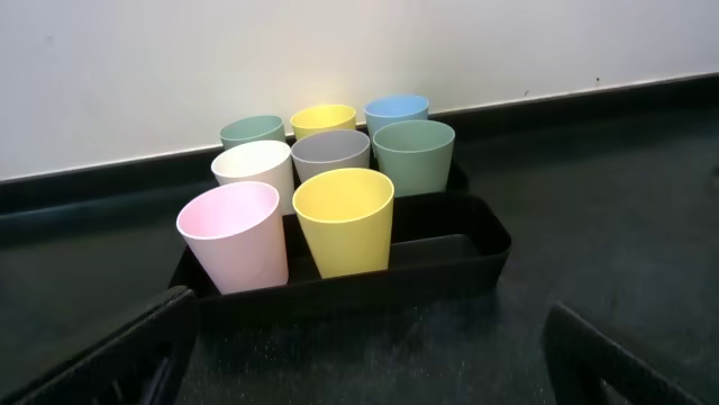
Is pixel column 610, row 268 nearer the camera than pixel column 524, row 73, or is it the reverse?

pixel column 610, row 268

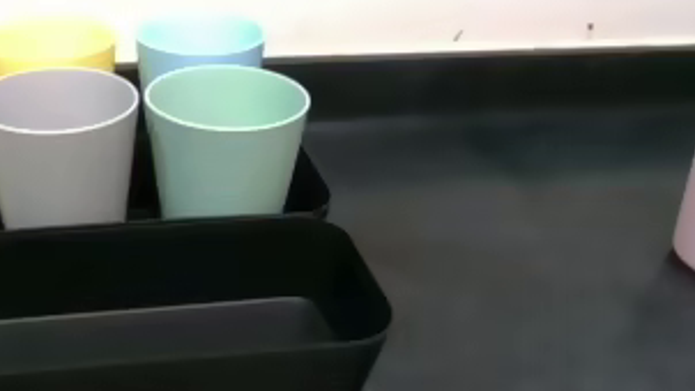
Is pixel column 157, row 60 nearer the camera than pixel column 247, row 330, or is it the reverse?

pixel column 247, row 330

